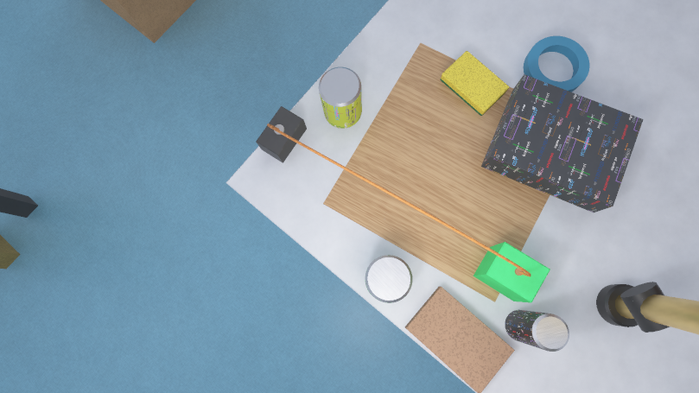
[INFO] further back: the point at (251, 223) or the can at (537, 329): The point at (251, 223).
[INFO] sensor-to-point at (176, 295) distance: 58.2 inches.
[INFO] true distance the point at (411, 345) to the point at (481, 204): 30.6 inches.
[INFO] sensor-to-box at (460, 339) distance: 28.6 inches.
